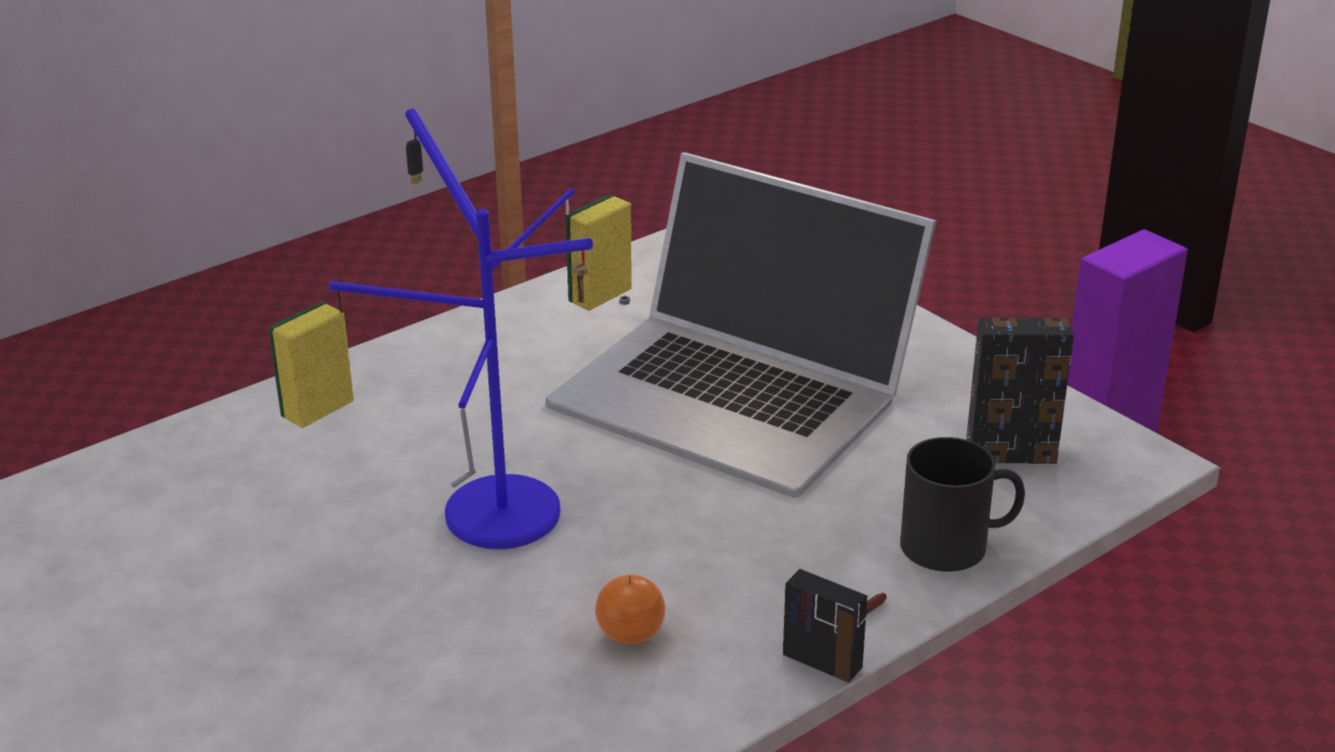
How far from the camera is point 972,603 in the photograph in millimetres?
1822

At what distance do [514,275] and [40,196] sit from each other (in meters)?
1.06

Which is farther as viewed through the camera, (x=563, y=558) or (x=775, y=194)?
(x=775, y=194)

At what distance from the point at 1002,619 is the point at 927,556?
1.39m

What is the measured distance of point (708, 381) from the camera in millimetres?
2159

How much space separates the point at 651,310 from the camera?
7.515ft

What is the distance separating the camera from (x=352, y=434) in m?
2.09

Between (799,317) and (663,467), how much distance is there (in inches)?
11.25

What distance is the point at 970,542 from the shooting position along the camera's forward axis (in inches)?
72.90

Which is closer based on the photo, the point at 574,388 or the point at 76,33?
the point at 574,388

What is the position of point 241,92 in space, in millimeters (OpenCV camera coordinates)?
(-993, -661, 4172)

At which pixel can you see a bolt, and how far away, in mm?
(581, 272), 1724 mm

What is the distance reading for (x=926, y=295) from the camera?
13.710 ft

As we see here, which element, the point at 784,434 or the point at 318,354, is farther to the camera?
the point at 784,434

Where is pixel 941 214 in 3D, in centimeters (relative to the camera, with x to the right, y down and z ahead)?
(69.4, -40.9, 453.0)

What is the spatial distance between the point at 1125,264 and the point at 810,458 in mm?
1582

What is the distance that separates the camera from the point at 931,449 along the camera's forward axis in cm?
188.7

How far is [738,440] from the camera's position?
2053mm

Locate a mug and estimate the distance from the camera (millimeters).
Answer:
(948,511), 1825 millimeters
